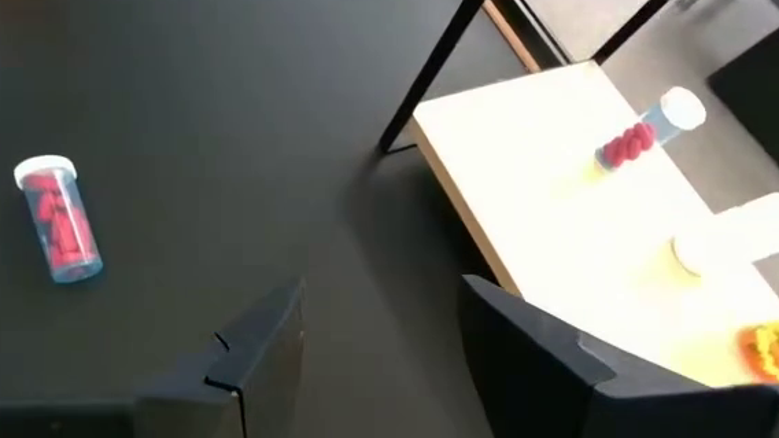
claw tip to the cap at column 683, row 107 distance (centimetres) = 26.8
L/R offset to the red-pill bottle at column 45, row 173 (centimetres) = left: 16.5
the red-pill bottle at column 45, row 173 distance from lens (centimetres) = 22.4
